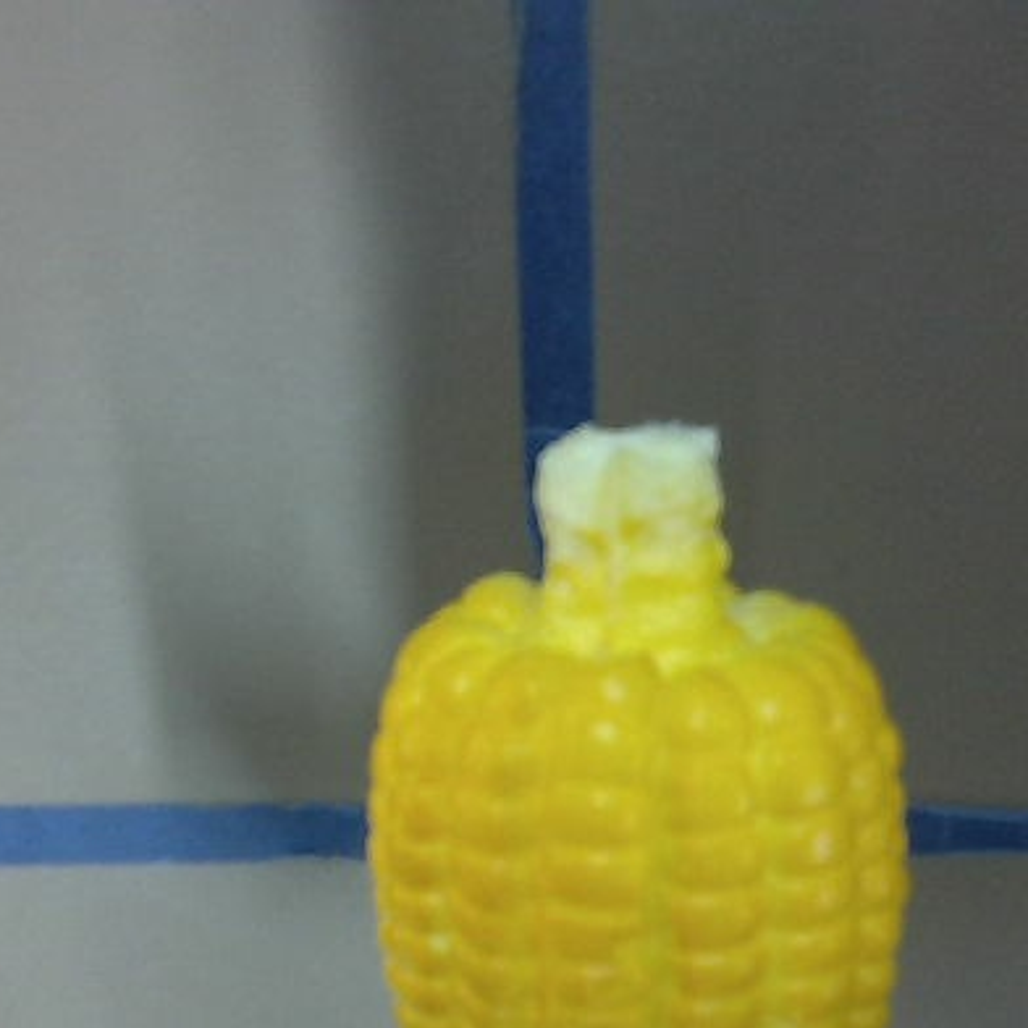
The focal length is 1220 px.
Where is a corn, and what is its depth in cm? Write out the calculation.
Location: (641, 806)
Endpoints: (371, 841), (903, 841)
Size in the image = 903 − 371 = 532 px
Physical size ≈ 4.7 cm
Depth = focal length × physical size ÷ size in the image = 1220 × 4.7 ÷ 532 = 10.8 cm
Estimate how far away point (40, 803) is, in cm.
18.6
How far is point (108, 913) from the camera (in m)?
0.19
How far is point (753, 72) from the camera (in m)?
0.16
